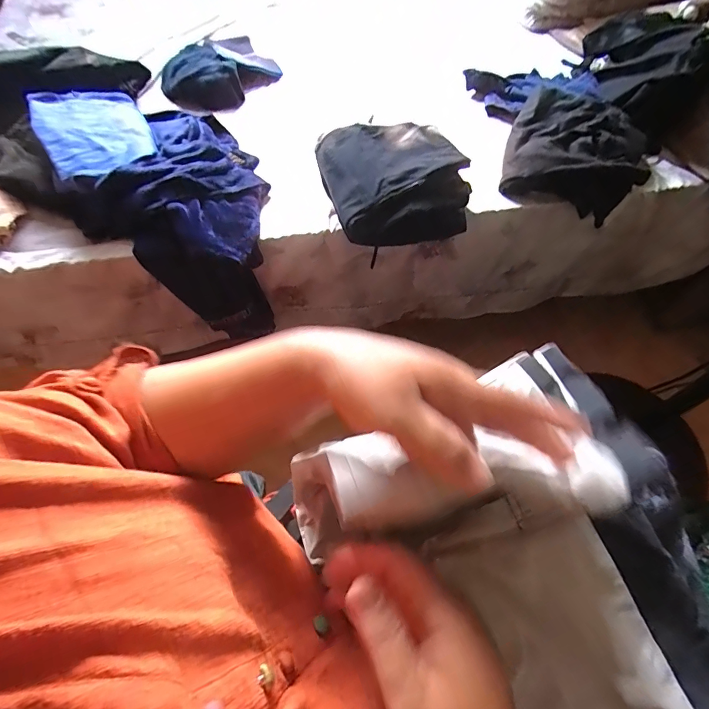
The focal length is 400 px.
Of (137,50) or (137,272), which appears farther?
(137,50)

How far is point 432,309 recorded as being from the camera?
884 millimetres

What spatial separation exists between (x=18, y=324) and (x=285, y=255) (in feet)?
1.484

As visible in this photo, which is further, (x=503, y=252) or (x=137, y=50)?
(x=137, y=50)

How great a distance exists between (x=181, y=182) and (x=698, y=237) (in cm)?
102.2

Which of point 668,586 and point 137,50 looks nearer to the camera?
point 668,586

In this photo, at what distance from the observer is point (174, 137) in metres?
0.735

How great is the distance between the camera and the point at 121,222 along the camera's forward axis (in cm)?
64.0

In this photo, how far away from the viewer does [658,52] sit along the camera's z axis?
2.585 ft

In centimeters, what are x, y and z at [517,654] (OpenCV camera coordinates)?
(12.5, 23.0, 31.0)

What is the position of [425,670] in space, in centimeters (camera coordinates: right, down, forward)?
(3.7, 16.6, 21.2)

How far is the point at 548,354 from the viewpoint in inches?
14.00

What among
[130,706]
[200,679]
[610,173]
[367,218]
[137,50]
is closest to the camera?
[130,706]

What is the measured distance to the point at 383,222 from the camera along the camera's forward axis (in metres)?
0.632

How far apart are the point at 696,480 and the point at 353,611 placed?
3.038ft

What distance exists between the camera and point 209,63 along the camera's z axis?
0.823 meters

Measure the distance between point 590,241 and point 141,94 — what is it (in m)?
0.968

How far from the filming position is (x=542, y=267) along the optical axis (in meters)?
0.843

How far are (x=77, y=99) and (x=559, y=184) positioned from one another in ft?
2.852

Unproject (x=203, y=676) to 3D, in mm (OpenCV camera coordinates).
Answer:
(-77, 163, 204)

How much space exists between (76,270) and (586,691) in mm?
789

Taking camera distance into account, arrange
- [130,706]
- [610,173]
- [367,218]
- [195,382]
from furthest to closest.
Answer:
[610,173] > [367,218] > [195,382] > [130,706]

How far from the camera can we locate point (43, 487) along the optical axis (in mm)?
208
